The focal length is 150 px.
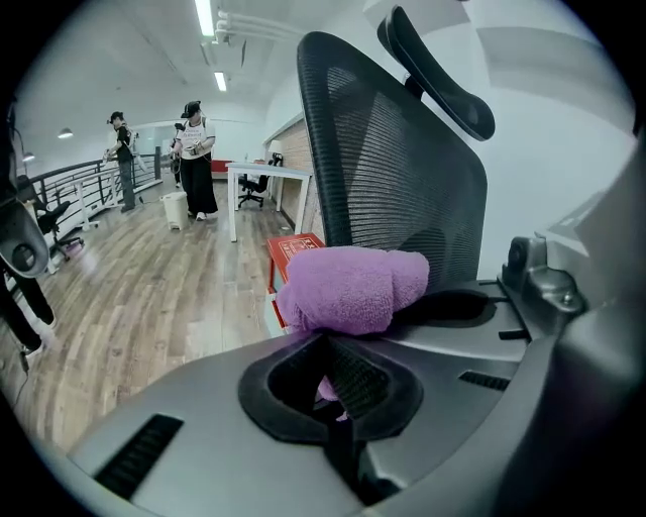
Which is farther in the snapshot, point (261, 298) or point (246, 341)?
point (261, 298)

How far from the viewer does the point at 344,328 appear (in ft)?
0.319

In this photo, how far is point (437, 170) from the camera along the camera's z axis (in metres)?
0.184

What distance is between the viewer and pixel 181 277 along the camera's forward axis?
1006 millimetres

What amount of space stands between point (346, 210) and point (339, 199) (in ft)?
0.040

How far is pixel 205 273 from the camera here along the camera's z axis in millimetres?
1130

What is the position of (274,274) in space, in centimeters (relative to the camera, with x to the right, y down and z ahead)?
(-20.4, 6.4, 62.7)

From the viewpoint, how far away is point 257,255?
59.12 inches

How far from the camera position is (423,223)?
18.5 centimetres

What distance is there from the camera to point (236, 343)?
2.417ft

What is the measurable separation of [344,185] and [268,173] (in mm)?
1506

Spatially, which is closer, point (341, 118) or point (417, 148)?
point (341, 118)

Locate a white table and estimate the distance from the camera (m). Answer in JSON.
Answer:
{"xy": [264, 169], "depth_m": 1.289}

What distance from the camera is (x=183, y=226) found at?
1.644 metres

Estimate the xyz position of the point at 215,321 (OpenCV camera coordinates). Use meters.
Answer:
(-0.675, 0.397, 0.811)

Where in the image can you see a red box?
(293, 249)

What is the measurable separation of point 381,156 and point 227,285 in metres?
1.293

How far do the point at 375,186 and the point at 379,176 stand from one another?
1.3cm

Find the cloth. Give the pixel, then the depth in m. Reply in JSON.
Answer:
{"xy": [353, 290], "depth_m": 0.098}

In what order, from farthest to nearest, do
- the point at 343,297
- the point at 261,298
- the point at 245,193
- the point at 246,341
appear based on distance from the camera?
the point at 245,193
the point at 261,298
the point at 246,341
the point at 343,297
